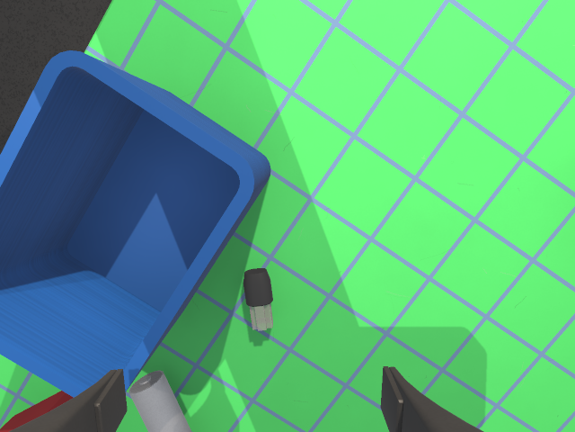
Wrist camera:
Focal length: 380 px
Operator: farther from camera: the point at (30, 249) or the battery at pixel (158, 404)?
Robot: The battery at pixel (158, 404)
Operator: Guess how far the point at (206, 205) is from the lens.
Robot: About 215 millimetres
Operator: depth from camera for the point at (154, 2)
Robot: About 201 millimetres
Operator: the point at (113, 58) further than 350 millimetres from cam
Robot: No
Operator: For the log: distance between the battery at pixel (158, 404) and the plug at pixel (259, 298)?
Robot: About 85 millimetres
